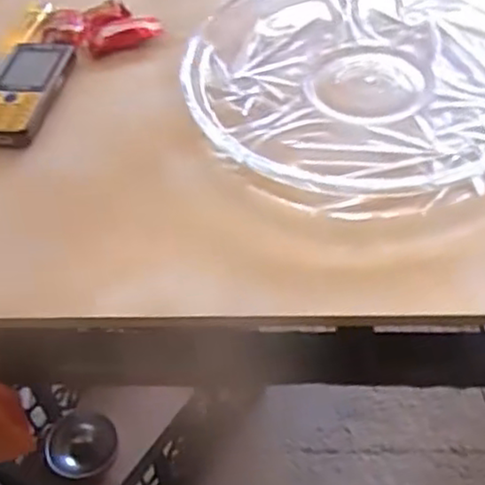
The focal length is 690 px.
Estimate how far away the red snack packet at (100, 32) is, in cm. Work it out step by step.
Edge pixels: (41, 40), (156, 19)
Real size ~ 10.8 cm
Apparent size = sqrt((156 - 41)**2 + (40 - 19)**2) = 117 px
Distance = focal length * real size / apparent size = 690 * 10.8 / 117 = 63.7 cm
